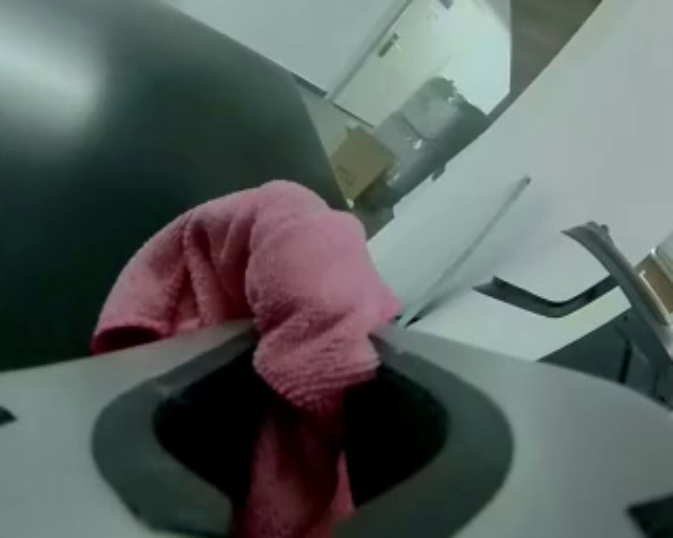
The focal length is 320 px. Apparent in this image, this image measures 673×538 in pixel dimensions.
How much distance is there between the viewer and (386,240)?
47.67 inches

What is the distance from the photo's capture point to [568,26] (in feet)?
4.81

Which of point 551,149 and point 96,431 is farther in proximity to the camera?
point 551,149

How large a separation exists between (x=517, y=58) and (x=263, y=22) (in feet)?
8.10

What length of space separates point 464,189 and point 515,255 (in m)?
0.38

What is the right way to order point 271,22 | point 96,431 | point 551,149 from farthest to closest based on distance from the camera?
point 271,22 → point 551,149 → point 96,431

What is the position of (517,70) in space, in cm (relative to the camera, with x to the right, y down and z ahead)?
(161.5, -155.9, 219.3)

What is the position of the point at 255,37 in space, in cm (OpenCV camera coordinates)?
(-82.7, -233.4, 260.1)

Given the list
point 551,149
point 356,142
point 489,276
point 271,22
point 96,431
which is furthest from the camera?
point 271,22

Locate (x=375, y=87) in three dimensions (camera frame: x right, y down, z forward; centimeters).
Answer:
(52.7, -216.4, 345.2)

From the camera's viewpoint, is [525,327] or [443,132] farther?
[443,132]

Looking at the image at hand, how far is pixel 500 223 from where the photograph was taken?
1123 millimetres

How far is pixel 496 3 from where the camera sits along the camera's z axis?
2.72 meters

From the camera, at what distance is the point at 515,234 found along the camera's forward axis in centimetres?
120.5

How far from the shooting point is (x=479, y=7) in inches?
108.54

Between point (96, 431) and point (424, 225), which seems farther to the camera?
point (424, 225)

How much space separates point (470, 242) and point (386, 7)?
9.846 ft

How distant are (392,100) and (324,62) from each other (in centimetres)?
106.3

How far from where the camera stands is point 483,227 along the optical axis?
1.13m

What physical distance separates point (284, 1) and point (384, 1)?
3.592 ft

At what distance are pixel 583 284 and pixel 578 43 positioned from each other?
0.72 metres

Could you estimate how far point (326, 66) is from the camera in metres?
3.10

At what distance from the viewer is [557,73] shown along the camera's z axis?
73.2 cm
